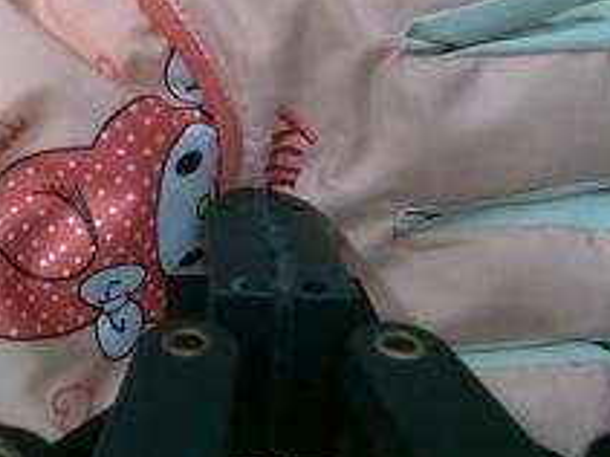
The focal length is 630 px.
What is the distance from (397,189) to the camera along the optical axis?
0.359 feet

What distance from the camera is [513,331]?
0.376ft

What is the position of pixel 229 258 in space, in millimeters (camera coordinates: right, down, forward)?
(-10, 4, 83)

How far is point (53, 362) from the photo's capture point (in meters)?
0.089

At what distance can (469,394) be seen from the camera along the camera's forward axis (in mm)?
66

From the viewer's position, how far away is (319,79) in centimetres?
10.2

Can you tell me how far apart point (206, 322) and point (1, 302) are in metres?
0.033

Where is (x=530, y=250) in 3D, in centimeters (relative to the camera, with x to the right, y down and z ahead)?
(3.6, 0.3, 11.2)

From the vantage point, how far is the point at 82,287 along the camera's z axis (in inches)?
3.51

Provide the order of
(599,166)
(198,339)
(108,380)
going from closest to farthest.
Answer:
(198,339) < (108,380) < (599,166)

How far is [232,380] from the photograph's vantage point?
0.064 meters

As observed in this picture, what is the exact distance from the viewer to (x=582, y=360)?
11.6cm

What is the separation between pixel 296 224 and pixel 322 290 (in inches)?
0.62

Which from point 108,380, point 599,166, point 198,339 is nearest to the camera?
point 198,339

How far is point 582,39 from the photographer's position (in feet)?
0.361

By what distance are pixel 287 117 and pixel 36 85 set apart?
0.040 metres

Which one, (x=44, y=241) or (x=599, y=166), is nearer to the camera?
(x=44, y=241)

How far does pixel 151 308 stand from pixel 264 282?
2.8 cm

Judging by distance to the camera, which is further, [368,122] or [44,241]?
[368,122]

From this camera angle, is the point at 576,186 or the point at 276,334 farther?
the point at 576,186

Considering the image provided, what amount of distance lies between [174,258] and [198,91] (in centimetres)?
2.6

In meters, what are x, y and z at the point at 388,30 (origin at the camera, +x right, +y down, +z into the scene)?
(0.013, -0.031, 0.101)

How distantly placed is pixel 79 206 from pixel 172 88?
2.3 cm
